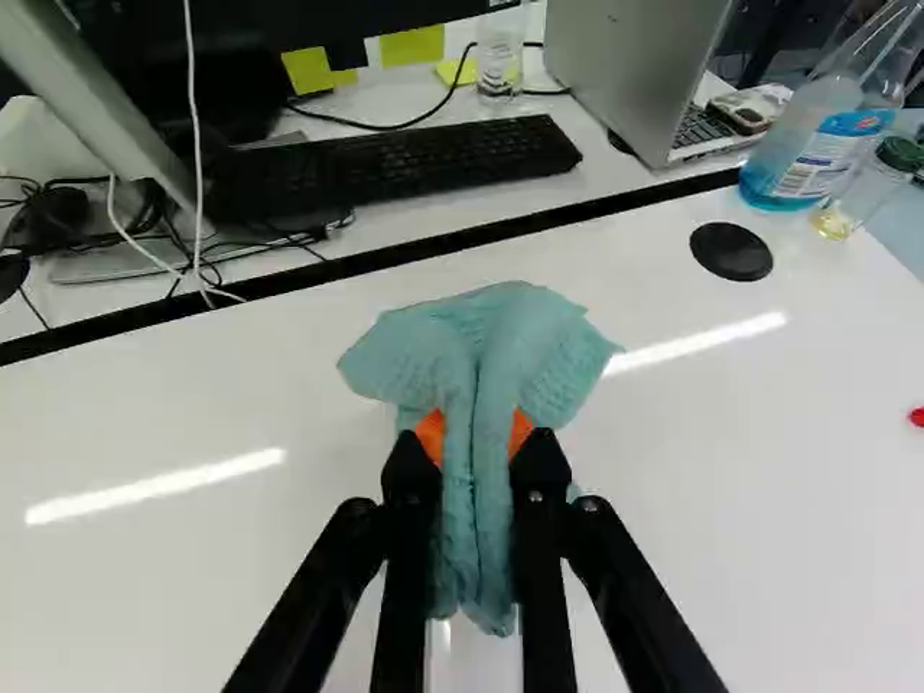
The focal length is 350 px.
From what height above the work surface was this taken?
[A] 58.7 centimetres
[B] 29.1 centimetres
B
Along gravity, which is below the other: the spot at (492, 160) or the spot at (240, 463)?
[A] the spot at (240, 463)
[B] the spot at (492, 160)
A
